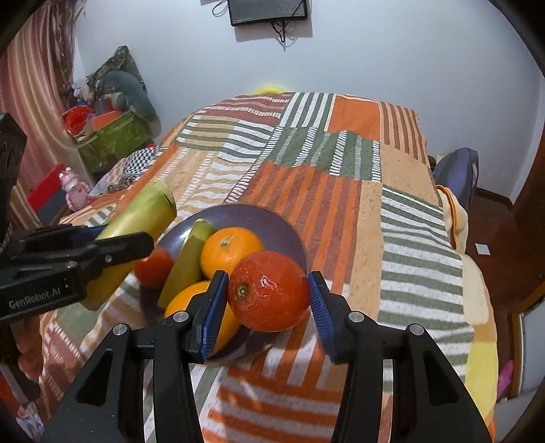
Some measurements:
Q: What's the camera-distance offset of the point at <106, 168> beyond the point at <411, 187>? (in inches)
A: Around 33.4 inches, I think.
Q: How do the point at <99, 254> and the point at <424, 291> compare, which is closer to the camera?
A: It's the point at <99, 254>.
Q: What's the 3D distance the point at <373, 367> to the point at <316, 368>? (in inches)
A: Close to 4.9 inches.
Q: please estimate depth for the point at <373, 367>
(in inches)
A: Looks like 1.9 inches.
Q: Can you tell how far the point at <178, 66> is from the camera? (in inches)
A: About 38.4 inches.
